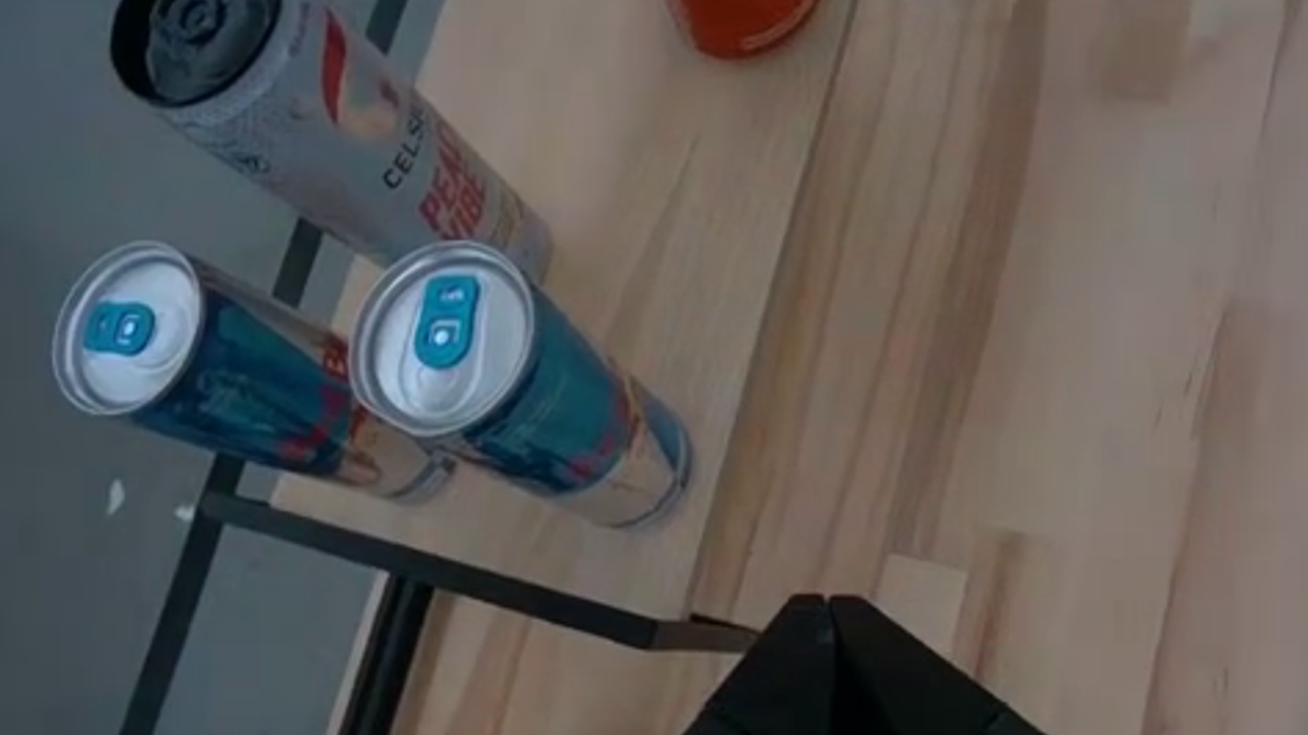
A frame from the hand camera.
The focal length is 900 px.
What's the minimum gripper opening that fits around the blue Red Bull can at <485, 377>? Round it. Reply in plain English.
The estimated width of the blue Red Bull can at <485, 377> is 0.04 m.

Depth to the blue Red Bull can at <485, 377>, please. Round it. Reply in plain English.
The camera sees the blue Red Bull can at <485, 377> at a depth of 0.22 m.

